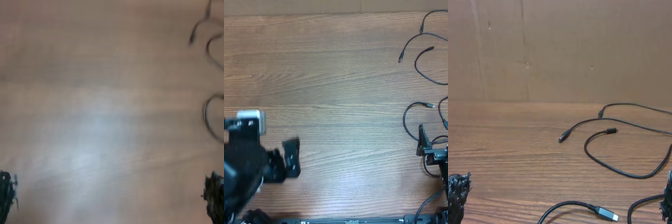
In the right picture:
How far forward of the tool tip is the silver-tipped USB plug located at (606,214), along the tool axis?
12.2 cm in the pointing direction.
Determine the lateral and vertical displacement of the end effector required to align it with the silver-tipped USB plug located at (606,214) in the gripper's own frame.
5.3 cm to the right and 17.4 cm down, then it's aligned.
